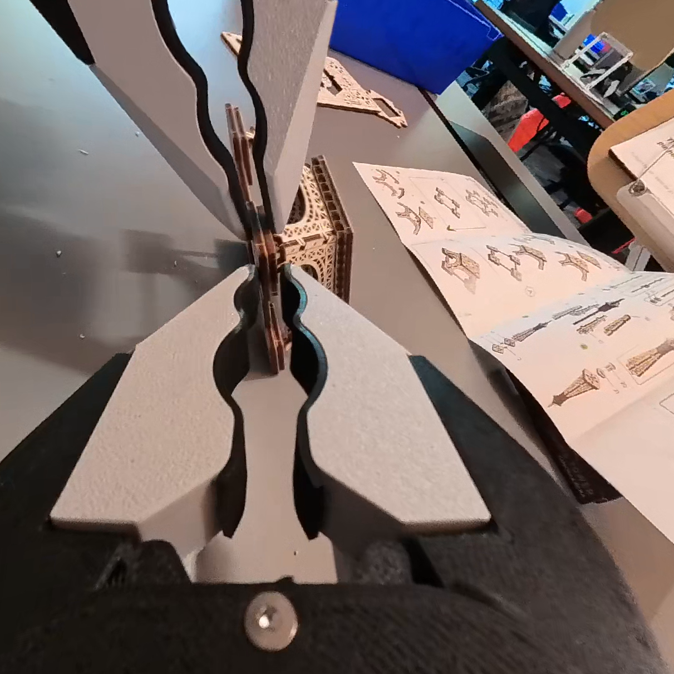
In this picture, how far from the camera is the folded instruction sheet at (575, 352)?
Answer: around 31.3 cm
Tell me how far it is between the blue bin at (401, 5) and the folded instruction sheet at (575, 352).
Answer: around 44.5 cm
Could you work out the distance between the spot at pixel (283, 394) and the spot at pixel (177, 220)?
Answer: around 10.7 cm
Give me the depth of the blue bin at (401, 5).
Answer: around 50.9 cm
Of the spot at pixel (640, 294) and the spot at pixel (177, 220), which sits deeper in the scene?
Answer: the spot at pixel (640, 294)
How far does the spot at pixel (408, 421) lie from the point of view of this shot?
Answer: around 8.3 cm
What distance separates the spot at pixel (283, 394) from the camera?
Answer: around 20.3 cm
